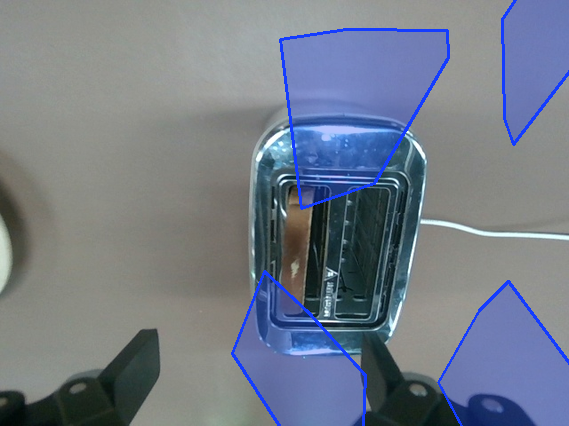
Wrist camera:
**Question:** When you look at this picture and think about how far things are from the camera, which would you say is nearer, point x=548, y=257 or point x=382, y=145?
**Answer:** point x=382, y=145

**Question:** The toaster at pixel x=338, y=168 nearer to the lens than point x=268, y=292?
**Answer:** yes

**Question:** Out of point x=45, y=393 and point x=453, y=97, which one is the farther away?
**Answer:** point x=45, y=393

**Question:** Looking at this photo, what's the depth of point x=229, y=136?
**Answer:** 46.0 cm

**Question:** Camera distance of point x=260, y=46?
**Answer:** 42.1 cm

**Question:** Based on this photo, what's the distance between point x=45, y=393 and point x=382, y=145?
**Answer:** 73.3 cm

